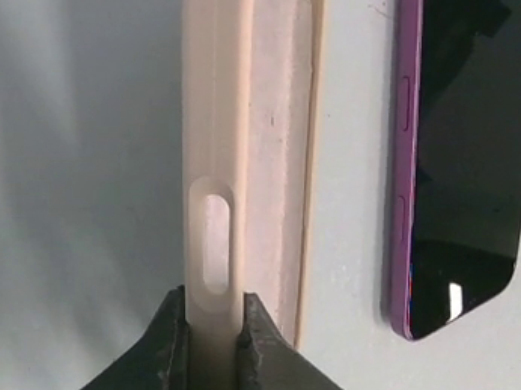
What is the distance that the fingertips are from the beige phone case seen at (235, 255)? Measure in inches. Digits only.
1.7
